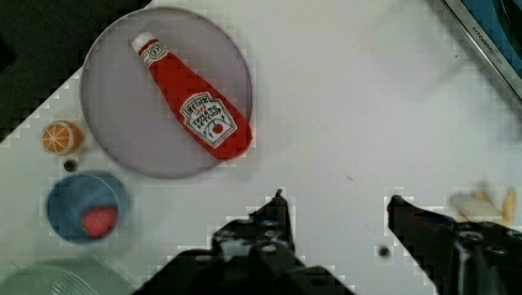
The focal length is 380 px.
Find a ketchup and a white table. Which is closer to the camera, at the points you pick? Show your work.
Ketchup: at (193, 111), depth ~ 49.5 cm
White table: at (369, 123), depth ~ 56.5 cm
Compare the depths: 49.5 < 56.5
Closer to the camera: ketchup
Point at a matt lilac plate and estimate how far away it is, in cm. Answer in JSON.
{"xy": [123, 134], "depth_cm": 54.1}
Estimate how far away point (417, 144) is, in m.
0.562
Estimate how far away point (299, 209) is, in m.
0.557
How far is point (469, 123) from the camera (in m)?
0.564
